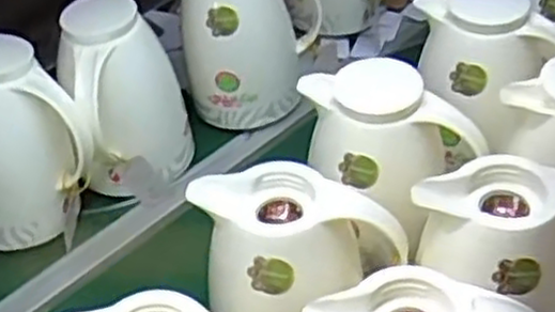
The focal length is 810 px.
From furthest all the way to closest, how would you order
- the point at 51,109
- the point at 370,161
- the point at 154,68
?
the point at 154,68 > the point at 51,109 > the point at 370,161

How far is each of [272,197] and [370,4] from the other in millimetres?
613

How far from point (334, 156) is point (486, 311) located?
267mm

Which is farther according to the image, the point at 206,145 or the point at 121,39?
the point at 206,145

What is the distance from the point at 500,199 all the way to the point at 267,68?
16.70 inches

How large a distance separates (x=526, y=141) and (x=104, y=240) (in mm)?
486

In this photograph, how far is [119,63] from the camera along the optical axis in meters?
0.906

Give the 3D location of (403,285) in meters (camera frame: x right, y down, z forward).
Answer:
(0.095, 0.098, 0.607)

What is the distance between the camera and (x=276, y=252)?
0.674m

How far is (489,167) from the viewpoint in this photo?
0.701 meters

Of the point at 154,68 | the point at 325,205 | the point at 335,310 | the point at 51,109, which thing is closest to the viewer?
the point at 335,310

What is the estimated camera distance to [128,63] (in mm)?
918

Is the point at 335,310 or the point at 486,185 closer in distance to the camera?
the point at 335,310

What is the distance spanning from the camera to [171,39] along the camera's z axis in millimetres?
1330

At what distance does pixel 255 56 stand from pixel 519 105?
37.0cm

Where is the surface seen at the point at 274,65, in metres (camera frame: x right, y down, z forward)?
(-0.004, -0.117, 1.051)

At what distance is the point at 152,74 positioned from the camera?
952mm

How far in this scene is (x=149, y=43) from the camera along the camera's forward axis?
0.943 metres

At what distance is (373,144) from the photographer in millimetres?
756

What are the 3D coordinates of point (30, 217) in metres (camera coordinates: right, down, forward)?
(-0.277, 0.069, 0.896)

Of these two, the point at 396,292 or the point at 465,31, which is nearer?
the point at 396,292

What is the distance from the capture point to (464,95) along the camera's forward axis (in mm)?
888
